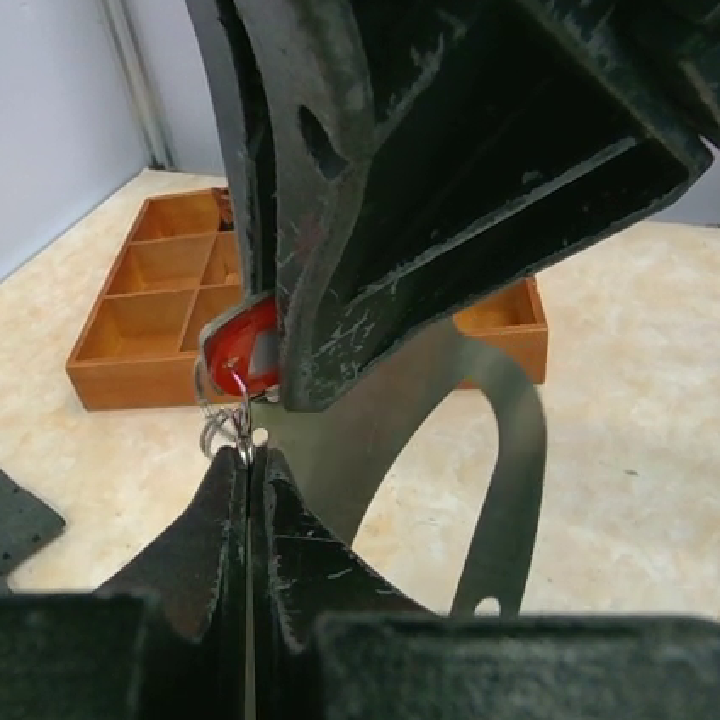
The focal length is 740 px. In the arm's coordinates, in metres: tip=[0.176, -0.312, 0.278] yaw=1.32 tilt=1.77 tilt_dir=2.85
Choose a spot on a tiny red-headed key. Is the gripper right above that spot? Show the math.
Tiny red-headed key: at (241, 345)
Spot straight below the gripper: below the image
Error right in the image ≈ 0.004 m
Error up in the image ≈ -0.001 m
Image right, in the arm's axes = (cos(yaw), sin(yaw)) = (cos(1.32), sin(1.32)) = (0.248, 0.969)
Image up, in the arm's axes = (-sin(yaw), cos(yaw)) = (-0.969, 0.248)
Move = error right × image right + error up × image up = 0.004 × (0.248, 0.969) + (-0.001) × (-0.969, 0.248) = (0.002, 0.004) m
Target = tip + move = (0.176, -0.312) + (0.002, 0.004) = (0.178, -0.308) m
Length of the move = √(0.002² + 0.004²) = 0.004 m
Lined up (within 0.02 m)? 0.004 < 0.02, so yes
